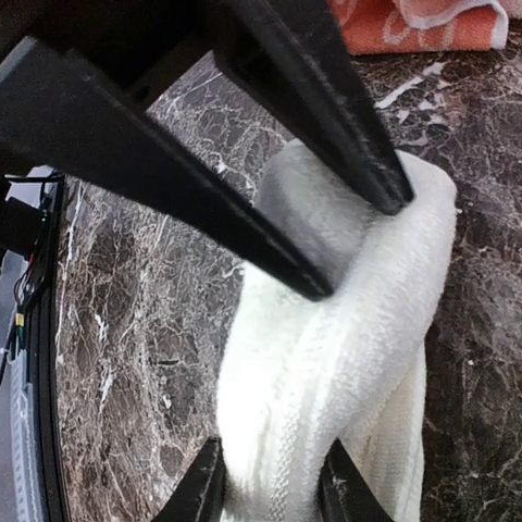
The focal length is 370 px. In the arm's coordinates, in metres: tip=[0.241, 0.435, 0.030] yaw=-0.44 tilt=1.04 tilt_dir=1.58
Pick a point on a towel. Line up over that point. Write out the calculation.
Towel: at (315, 372)
Going straight down, the gripper lands at: (322, 445)
Gap right in the picture ≈ 0.026 m
Gap up in the picture ≈ 0.018 m
Picture right, in the arm's axes = (cos(yaw), sin(yaw)) = (cos(-0.44), sin(-0.44)) = (0.905, -0.426)
Picture up, in the arm's axes = (-sin(yaw), cos(yaw)) = (0.426, 0.905)
Move = gap right · picture right + gap up · picture up = 0.026 · (0.905, -0.426) + 0.018 · (0.426, 0.905) = (0.031, 0.005) m
Goal = tip + move = (0.241, 0.435) + (0.031, 0.005) = (0.272, 0.440) m
Distance to move = √(0.031² + 0.005²) = 0.031 m
Lined up already (within 0.02 m)? 0.031 ≥ 0.02, so no
